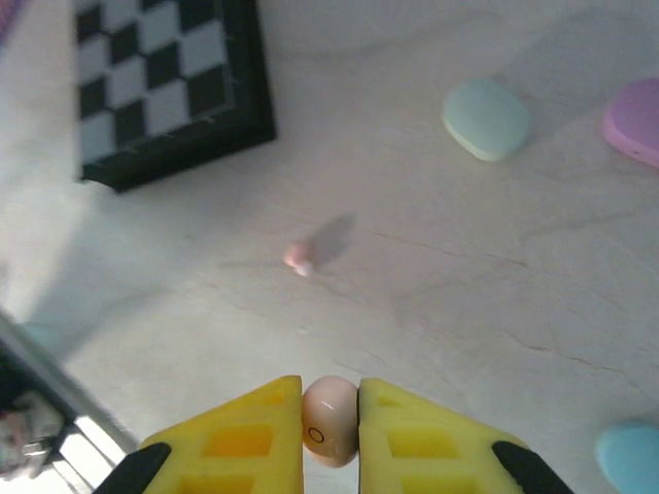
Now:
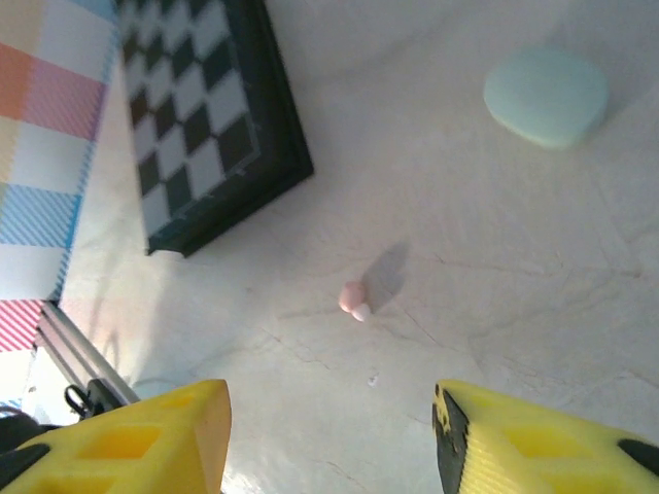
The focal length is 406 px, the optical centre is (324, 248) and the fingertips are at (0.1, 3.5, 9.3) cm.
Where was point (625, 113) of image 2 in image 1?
[535, 147]
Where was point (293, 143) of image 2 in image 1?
[261, 106]
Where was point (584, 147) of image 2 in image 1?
[504, 165]
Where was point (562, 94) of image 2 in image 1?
[500, 121]
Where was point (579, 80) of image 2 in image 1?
[513, 114]
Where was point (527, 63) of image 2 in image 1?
[480, 91]
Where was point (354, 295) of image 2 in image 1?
[300, 253]
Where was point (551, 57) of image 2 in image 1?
[498, 91]
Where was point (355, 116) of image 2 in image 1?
[325, 97]
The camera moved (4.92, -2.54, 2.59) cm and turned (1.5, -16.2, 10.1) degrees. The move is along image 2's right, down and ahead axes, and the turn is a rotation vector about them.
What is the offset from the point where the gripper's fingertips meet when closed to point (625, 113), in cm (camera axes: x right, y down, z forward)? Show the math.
Same point in image 1: (535, 147)
Lens distortion: small
Without the rotation = (535, 147) rotated by (-1.5, 16.2, -10.1) degrees = (681, 84)
Disparity in x = 681 − 625 = 56 px
Pixels from centre = 681 − 324 = 357 px
Depth = (focal length × move right − pixels from centre × move ahead) ÷ disparity = (406 × 4.92 − 357 × 2.59) ÷ 56 = (1997.52 − 924.63) ÷ 56 = 1072.89 ÷ 56 = 19.2 cm
Right of the camera ≈ 14.4 cm
Down from the camera ≈ -6.5 cm
Offset = (right, down, depth) − fingertips = (14.4, -6.5, 19.2) − (0.1, 3.5, 9.3) = (14.3, -10.0, 9.9) cm
Between the fingers? no
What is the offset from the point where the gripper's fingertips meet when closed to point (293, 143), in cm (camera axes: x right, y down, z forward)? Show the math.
Same point in image 1: (261, 106)
Lens distortion: small
Without the rotation = (261, 106) rotated by (-1.5, 16.2, -10.1) degrees = (353, 122)
Disparity in x = 353 − 293 = 60 px
Pixels from centre = 353 − 324 = 29 px
Depth = (focal length × move right − pixels from centre × move ahead) ÷ disparity = (406 × 4.92 − 29 × 2.59) ÷ 60 = (1997.52 − 75.11) ÷ 60 = 1922.41 ÷ 60 = 32.0 cm
Right of the camera = (x − centre x) × depth ÷ focal length = (293 − 324) × 32.0 ÷ 406 = -2.4 cm
Down from the camera = (y − centre y) × depth ÷ focal length = (143 − 248) × 32.0 ÷ 406 = -8.3 cm
Offset = (right, down, depth) − fingertips = (-2.4, -8.3, 32.0) − (0.1, 3.5, 9.3) = (-2.5, -11.8, 22.7) cm
Between the fingers? no
